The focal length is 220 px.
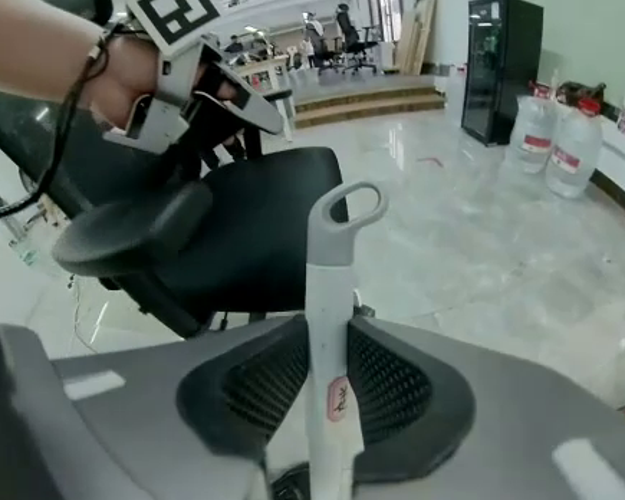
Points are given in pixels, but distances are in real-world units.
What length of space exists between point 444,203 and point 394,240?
0.37 meters

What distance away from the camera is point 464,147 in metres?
1.26

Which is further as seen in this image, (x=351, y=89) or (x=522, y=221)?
(x=351, y=89)

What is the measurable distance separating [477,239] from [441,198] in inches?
12.00

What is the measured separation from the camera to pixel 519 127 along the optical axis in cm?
83.6

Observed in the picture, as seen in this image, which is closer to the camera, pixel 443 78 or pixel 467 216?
pixel 467 216

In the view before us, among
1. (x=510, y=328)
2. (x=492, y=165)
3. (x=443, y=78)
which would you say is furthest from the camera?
(x=443, y=78)

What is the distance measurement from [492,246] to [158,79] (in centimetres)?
108.0

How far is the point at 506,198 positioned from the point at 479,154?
51.8 cm

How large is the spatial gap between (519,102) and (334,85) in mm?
2550

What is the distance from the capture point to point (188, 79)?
0.435ft

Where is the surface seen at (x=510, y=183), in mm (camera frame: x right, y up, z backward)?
(1151, 346, -929)

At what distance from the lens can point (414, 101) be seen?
6.282ft

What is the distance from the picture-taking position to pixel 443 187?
1044mm

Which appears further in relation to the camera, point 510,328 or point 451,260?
point 451,260

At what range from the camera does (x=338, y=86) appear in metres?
2.46

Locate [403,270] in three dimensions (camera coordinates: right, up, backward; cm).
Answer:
(34.5, -8.7, -80.0)

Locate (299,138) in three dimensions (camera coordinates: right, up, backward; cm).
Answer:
(-14.4, 108.9, -196.5)

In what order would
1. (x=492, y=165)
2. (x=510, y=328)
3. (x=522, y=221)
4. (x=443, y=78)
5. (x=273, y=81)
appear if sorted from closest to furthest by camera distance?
(x=510, y=328)
(x=522, y=221)
(x=492, y=165)
(x=273, y=81)
(x=443, y=78)

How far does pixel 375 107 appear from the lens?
1.97m

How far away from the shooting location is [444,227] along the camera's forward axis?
34.31 inches

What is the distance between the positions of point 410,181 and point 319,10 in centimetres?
722.9

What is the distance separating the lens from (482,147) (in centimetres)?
121.6
